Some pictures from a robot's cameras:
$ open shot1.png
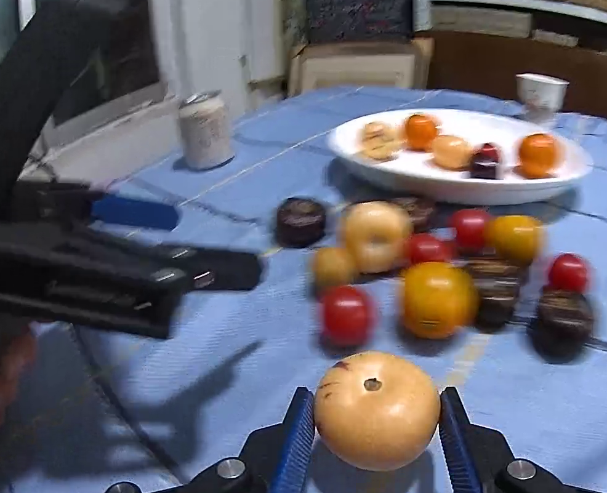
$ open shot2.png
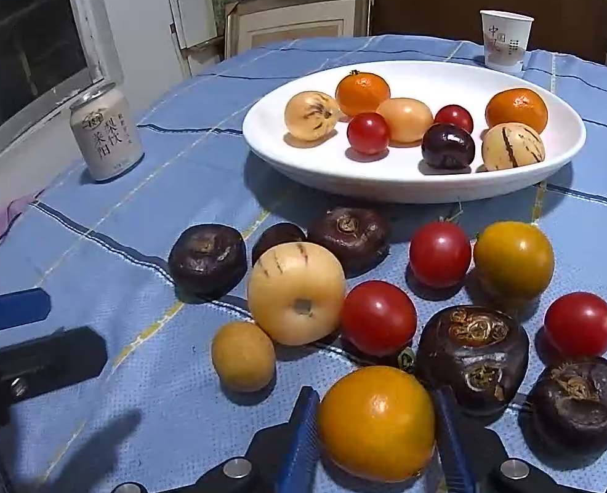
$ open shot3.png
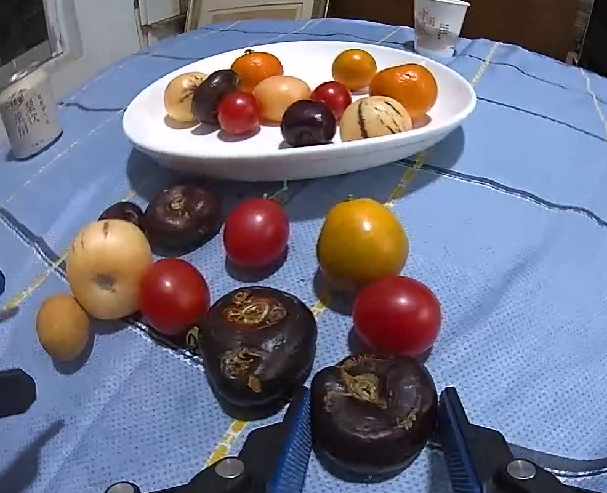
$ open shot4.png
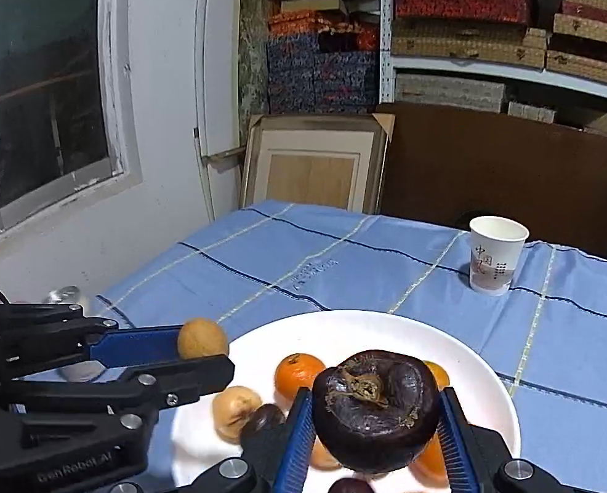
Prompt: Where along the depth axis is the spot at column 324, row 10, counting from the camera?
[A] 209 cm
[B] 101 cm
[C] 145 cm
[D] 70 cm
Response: [C]

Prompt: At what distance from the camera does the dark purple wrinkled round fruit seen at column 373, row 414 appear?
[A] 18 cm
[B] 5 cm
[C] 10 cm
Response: [C]

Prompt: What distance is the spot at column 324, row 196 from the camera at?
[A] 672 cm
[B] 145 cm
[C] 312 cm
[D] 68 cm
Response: [B]

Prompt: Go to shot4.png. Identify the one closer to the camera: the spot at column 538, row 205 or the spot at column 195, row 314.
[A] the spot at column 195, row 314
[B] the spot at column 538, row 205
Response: [A]

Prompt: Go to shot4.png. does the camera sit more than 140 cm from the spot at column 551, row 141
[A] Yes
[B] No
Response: [B]

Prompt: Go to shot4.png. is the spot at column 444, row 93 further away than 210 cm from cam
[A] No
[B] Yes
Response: [A]

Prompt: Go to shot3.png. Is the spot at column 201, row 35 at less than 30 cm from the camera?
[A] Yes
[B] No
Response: [B]

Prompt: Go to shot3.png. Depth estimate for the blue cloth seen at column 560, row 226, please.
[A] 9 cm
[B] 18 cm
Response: [B]

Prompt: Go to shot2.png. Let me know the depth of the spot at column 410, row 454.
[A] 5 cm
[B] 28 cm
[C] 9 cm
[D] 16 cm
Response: [C]

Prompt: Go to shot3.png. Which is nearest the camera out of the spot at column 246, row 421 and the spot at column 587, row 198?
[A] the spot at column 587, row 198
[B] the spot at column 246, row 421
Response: [B]

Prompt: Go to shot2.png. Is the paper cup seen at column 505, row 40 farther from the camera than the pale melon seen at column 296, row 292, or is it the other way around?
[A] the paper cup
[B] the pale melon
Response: [A]

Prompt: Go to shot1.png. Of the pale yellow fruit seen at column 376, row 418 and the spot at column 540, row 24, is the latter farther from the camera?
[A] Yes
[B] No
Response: [A]

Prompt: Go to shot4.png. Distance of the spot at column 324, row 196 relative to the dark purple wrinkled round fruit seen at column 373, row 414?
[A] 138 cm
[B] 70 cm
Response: [A]

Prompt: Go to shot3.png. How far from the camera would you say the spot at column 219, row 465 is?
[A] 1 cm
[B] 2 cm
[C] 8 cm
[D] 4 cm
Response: [C]

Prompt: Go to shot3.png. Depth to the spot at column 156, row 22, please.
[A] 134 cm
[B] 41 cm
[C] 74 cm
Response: [A]

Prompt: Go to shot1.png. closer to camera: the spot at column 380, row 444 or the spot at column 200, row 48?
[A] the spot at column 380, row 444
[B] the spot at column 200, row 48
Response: [A]

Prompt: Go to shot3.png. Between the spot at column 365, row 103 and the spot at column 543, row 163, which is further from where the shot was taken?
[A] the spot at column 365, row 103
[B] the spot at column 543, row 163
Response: [B]

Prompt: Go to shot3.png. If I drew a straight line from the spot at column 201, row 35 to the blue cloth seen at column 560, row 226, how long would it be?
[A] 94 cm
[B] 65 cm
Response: [B]

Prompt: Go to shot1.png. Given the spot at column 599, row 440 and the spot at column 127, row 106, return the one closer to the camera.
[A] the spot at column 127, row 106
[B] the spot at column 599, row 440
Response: [B]

